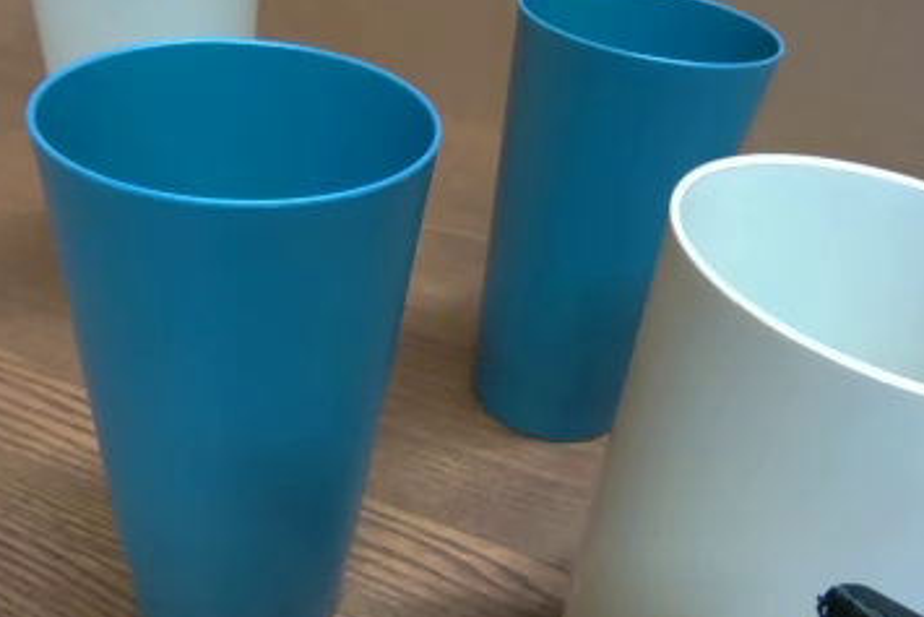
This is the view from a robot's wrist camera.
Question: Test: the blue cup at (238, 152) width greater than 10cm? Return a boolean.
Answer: False

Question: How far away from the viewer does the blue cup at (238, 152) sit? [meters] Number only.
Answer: 0.236

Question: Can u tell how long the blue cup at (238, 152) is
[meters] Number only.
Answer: 0.164

